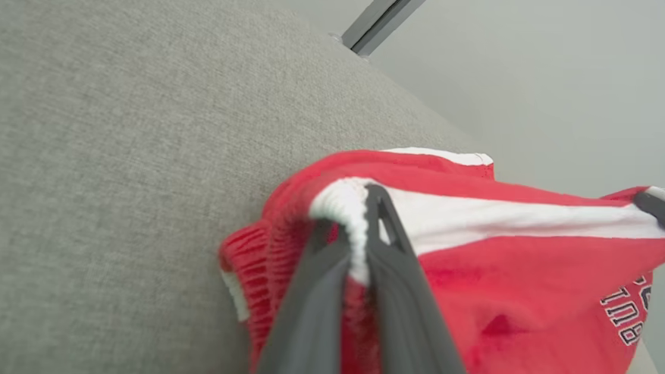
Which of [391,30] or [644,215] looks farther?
[391,30]

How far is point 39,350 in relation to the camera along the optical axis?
0.102 metres

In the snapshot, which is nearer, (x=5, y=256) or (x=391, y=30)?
(x=5, y=256)

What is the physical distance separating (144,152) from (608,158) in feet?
3.396

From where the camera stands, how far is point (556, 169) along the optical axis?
890 mm

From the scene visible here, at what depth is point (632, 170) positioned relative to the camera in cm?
89.0

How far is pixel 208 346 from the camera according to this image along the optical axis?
0.415 feet

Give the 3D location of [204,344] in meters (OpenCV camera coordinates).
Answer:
(-0.041, 0.051, 0.126)

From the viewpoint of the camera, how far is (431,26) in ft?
1.999

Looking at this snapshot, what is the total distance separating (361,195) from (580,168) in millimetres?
1013

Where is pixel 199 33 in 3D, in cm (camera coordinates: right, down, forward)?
(-7.1, -8.3, 20.3)

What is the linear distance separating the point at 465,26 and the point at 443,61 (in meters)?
0.075

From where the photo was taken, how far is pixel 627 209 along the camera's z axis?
0.228 metres

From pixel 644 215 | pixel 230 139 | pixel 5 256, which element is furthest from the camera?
pixel 644 215

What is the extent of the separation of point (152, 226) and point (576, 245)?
0.196 meters

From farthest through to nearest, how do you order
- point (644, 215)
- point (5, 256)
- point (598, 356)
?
point (644, 215) → point (598, 356) → point (5, 256)

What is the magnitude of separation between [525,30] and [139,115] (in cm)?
65.8

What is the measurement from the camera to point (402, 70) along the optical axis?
2.230ft

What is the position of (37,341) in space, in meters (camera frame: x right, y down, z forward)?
(-0.076, 0.040, 0.103)

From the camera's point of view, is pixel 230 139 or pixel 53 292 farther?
pixel 230 139

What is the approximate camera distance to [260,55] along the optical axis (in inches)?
8.93

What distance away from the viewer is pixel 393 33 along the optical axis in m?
0.621

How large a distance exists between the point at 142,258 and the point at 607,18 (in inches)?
30.27
